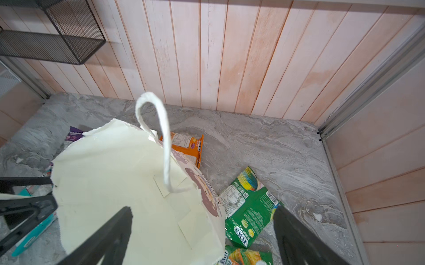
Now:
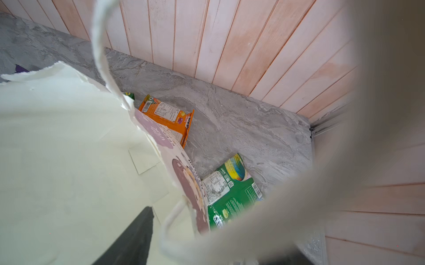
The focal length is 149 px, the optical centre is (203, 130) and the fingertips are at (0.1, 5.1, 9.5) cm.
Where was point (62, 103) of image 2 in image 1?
[112, 143]
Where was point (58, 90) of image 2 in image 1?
[109, 136]
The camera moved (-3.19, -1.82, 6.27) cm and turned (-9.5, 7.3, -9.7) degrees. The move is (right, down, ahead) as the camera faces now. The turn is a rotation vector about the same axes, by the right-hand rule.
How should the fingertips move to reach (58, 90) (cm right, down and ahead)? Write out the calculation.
Same point in image 1: (109, 136)
Lens distortion: small
Corrected for the turn = (109, 136) rotated by (9.5, -7.3, 9.7) degrees = (81, 91)
Disparity in x = 81 - 58 = 23 px
Pixels from centre = 81 - 203 = -122 px
Depth = (focal length * move right - pixels from centre * move ahead) / disparity = (149 * (-3.19) - (-122) * 6.27) / 23 = (-475.31 - (-764.94)) / 23 = 289.63 / 23 = 12.6 cm
Right of the camera: about -12.4 cm
Down from the camera: about -3.2 cm
From the fingertips = (right, down, depth) - fingertips = (-12.4, -3.2, 12.6) - (0.1, 5.1, 9.5) = (-12.5, -8.3, 3.1) cm
Would closing now pinch that exact spot? no
